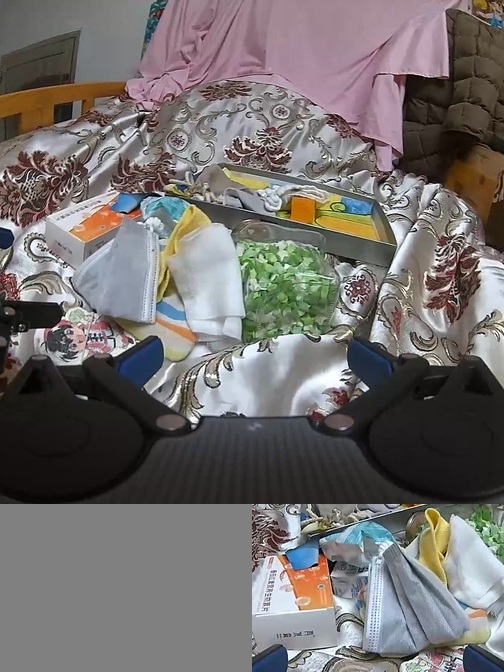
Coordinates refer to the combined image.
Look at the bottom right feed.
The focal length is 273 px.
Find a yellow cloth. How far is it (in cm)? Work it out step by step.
Position in the image: (436, 542)
Edge pixels: (418, 546), (448, 548)
Apparent size = √((448 - 418)² + (548 - 546)²) = 30 px
True size ≈ 2.9 cm
Distance = focal length · true size / apparent size = 273 · 2.9 / 30 = 26.4 cm
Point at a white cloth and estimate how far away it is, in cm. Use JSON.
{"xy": [474, 564], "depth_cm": 26.3}
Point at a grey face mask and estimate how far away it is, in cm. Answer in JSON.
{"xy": [409, 607], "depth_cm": 21.1}
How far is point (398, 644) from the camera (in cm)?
21.1
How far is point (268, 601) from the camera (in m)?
0.232
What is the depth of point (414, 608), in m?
0.206
